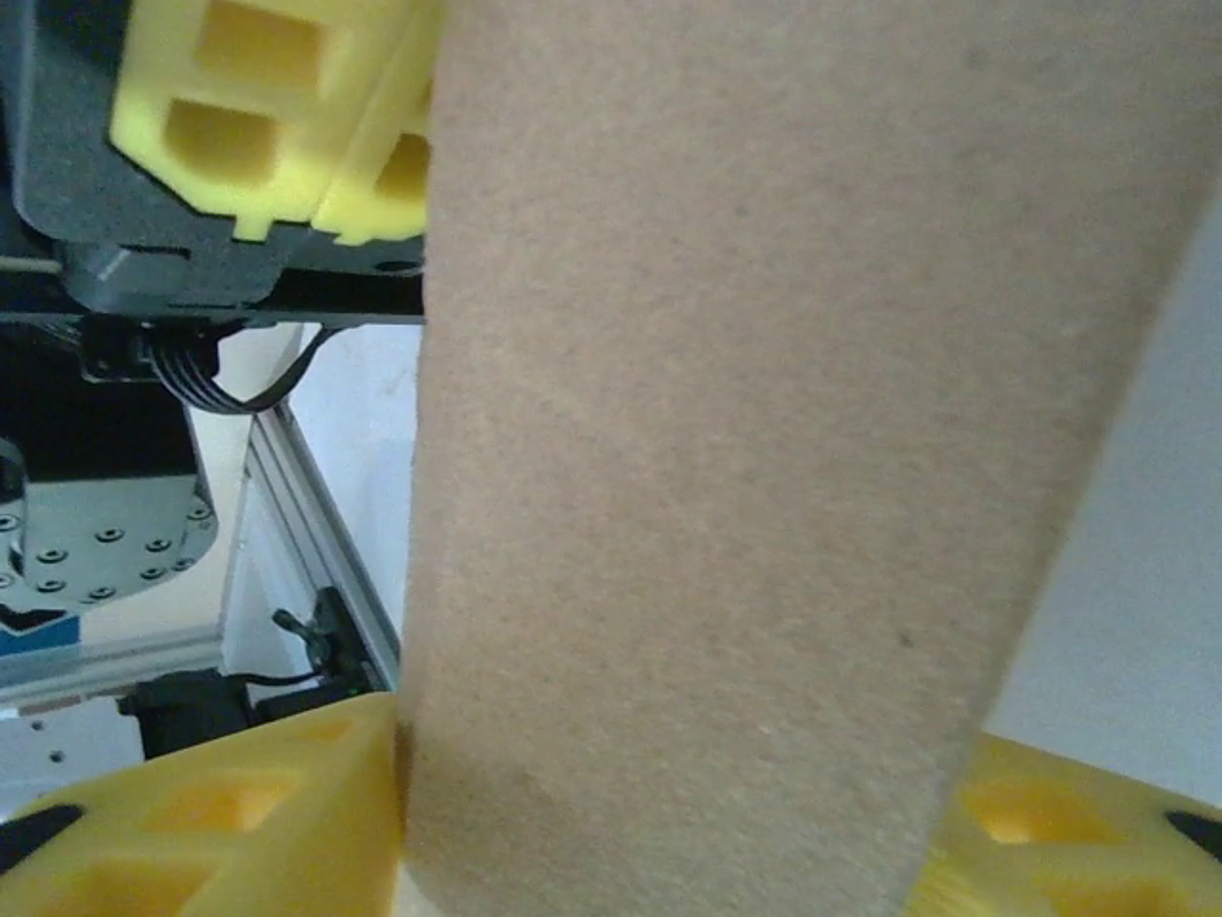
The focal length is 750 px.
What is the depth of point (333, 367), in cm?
51.6
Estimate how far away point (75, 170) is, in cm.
6.2
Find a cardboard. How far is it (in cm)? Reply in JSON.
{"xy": [799, 277], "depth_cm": 5.0}
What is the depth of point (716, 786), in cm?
6.2
